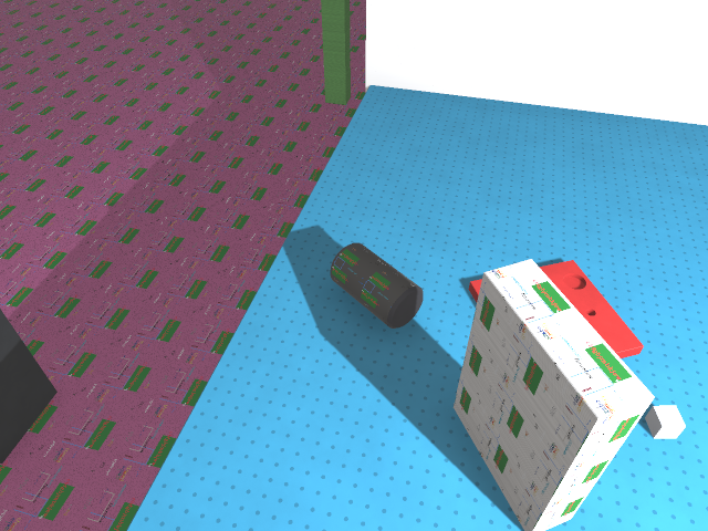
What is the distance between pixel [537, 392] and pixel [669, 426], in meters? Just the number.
0.252
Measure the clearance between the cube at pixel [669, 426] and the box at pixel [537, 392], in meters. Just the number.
0.142
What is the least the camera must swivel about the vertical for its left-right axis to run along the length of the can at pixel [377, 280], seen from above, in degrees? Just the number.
48
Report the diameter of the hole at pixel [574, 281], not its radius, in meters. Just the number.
0.031
